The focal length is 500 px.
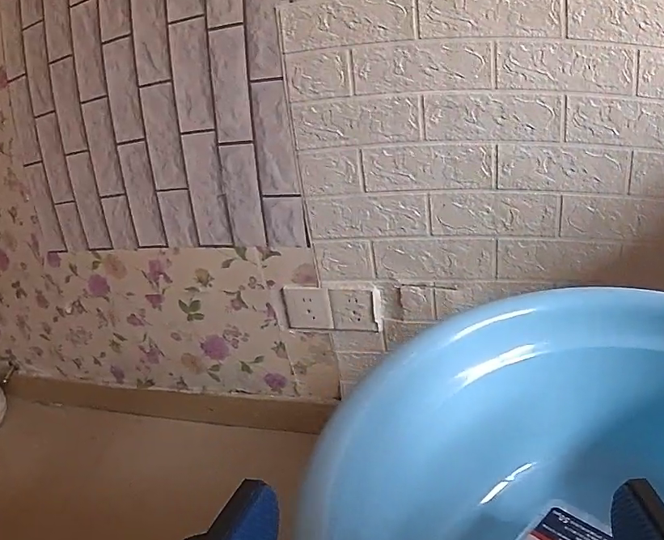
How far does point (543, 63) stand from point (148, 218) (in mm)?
720

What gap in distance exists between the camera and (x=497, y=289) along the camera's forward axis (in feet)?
2.534

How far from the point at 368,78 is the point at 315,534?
2.137 feet

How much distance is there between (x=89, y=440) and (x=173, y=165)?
798 mm

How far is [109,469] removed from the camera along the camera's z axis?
3.561ft

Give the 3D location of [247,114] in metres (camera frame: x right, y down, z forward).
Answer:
(-0.140, -0.245, 0.756)

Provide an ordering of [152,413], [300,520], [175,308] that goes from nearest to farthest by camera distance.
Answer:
[300,520] → [175,308] → [152,413]

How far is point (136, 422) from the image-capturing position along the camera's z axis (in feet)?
3.966

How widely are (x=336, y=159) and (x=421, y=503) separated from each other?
621 mm

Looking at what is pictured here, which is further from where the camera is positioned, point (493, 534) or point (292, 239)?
point (292, 239)

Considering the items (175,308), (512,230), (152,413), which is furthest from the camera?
(152,413)

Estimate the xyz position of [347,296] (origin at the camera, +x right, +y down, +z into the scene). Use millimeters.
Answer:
(27, 46, 863)

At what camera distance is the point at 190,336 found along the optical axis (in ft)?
3.364

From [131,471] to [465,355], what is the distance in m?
1.110

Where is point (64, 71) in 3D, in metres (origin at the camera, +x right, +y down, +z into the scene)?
(-0.529, -0.391, 0.805)

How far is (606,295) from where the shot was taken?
22.6 cm

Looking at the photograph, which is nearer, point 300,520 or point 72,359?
point 300,520

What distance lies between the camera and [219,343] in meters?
1.012

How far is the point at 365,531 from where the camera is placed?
0.151m

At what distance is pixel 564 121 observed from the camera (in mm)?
621

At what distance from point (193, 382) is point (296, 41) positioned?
0.759 metres

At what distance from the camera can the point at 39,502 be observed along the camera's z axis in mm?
1019
